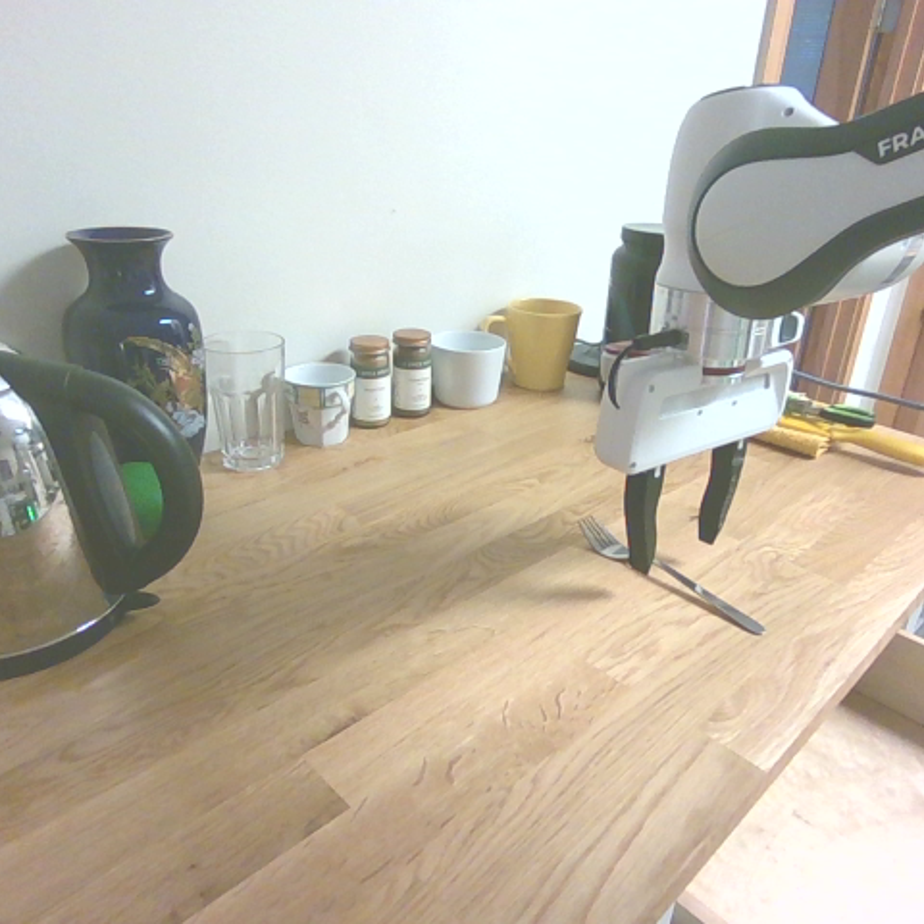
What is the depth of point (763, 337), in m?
0.540
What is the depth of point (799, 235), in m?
0.380
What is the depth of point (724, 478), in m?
0.633
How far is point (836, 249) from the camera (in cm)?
37.5
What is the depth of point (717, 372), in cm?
54.9
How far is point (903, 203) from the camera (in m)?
0.350
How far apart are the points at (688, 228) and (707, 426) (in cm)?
19.3
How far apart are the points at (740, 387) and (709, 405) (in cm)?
4.1
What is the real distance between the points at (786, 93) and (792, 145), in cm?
12.9
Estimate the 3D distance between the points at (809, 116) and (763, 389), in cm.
21.3
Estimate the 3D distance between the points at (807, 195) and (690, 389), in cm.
19.7
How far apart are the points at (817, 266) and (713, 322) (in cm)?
14.1
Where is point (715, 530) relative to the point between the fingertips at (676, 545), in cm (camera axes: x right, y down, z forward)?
3.7, -1.2, 1.4
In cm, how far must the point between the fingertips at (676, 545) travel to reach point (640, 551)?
4.9
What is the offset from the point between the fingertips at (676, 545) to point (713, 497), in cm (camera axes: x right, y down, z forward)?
3.4, -4.1, 0.9
